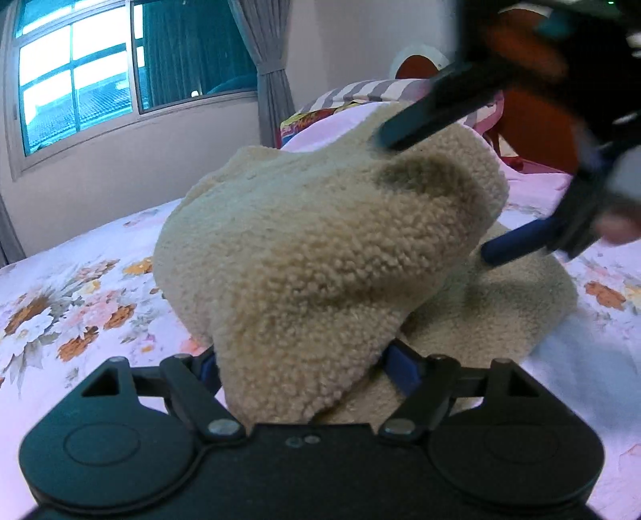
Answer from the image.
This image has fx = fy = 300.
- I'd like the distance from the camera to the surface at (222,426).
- Close to 6.1 centimetres.
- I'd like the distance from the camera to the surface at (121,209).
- Close to 135.9 centimetres.
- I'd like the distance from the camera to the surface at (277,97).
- Close to 147.5 centimetres.
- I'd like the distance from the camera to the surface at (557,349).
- Close to 17.0 centimetres.
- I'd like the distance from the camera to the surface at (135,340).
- Close to 25.7 centimetres.
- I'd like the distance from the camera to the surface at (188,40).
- Close to 125.5 centimetres.
